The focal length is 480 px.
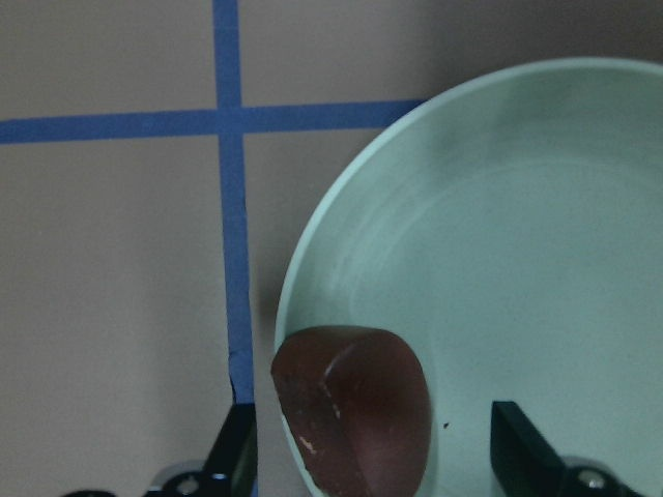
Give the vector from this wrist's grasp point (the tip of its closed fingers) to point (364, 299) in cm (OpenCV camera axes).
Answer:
(-0.1, -3.9, 2.1)

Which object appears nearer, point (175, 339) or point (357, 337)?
point (357, 337)

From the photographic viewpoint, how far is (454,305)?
0.18 metres

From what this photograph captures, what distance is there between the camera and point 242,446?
127 millimetres

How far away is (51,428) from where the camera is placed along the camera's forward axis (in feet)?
0.67

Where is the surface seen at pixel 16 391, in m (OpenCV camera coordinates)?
(-0.137, 0.062, 0.205)

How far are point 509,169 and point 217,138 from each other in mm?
111

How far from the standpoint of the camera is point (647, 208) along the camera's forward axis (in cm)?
17.2

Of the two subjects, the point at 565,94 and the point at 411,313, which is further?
the point at 411,313

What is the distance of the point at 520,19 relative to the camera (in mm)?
173

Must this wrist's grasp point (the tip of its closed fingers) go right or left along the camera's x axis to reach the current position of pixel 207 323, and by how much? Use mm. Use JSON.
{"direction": "left", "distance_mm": 64}

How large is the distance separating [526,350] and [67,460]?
197 millimetres

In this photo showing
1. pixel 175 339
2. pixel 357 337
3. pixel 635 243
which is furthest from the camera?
pixel 175 339

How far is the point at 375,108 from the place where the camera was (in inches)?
7.08

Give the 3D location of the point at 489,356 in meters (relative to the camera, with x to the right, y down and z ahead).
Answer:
(0.059, 0.042, 0.183)

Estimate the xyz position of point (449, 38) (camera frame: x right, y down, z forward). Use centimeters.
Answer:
(4.1, -7.7, 17.5)

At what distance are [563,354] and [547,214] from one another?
5.3cm

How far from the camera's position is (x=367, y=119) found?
18.0 centimetres

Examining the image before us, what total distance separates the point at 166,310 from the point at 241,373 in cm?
4.0

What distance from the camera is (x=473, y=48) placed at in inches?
6.88

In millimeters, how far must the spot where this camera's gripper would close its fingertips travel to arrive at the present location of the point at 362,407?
21

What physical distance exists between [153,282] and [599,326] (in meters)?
0.17

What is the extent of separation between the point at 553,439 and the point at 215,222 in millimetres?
155

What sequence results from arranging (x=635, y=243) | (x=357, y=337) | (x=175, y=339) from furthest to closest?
1. (x=175, y=339)
2. (x=635, y=243)
3. (x=357, y=337)

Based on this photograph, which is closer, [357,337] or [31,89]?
[357,337]

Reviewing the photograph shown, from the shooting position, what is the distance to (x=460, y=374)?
0.605 feet

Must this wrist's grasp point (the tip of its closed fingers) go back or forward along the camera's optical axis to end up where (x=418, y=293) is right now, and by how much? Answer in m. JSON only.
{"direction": "forward", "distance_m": 0.021}
